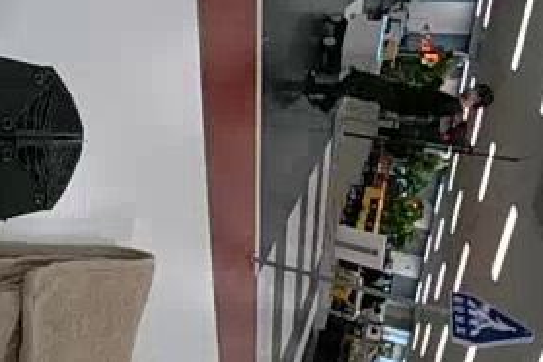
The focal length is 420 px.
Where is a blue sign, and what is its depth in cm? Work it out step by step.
Location: (483, 329)
Edge pixels: (450, 320), (514, 320)
Size in the image = 514 − 450 = 64 px
Physical size ≈ 40.9 cm
Depth = focal length × physical size ÷ size in the image = 420 × 40.9 ÷ 64 = 268.4 cm
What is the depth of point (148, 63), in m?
0.407
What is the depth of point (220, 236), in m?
2.952
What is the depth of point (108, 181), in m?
0.387
